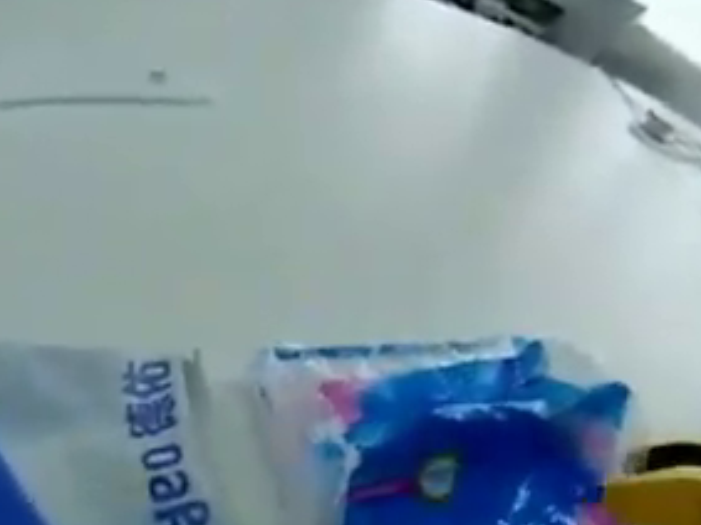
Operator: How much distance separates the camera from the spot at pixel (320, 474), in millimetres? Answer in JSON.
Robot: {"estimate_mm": 145}
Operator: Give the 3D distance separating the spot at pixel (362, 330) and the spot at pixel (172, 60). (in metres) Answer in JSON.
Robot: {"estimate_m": 0.274}
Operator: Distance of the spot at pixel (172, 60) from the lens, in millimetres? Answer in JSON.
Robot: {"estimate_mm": 365}
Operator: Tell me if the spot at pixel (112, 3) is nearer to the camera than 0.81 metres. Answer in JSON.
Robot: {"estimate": true}
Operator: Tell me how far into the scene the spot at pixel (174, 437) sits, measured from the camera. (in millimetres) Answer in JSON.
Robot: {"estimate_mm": 139}
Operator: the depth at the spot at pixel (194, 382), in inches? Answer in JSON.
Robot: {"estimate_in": 6.1}
